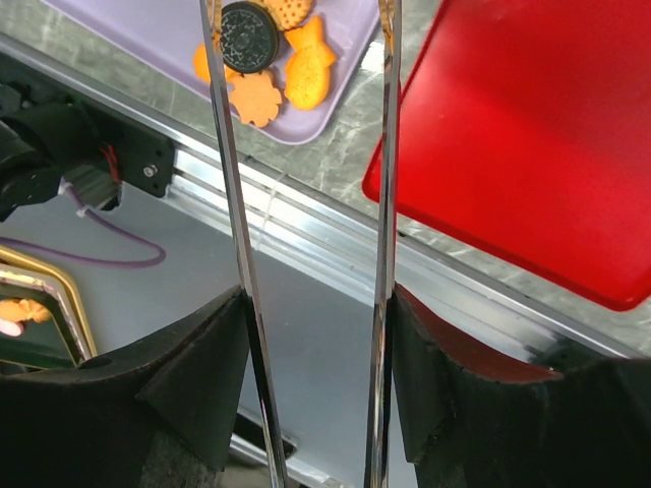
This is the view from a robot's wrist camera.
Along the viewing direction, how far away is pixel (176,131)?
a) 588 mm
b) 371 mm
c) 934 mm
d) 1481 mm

b)

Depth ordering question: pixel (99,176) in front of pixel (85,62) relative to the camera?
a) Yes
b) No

b)

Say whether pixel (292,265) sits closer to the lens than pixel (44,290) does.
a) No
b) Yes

b)

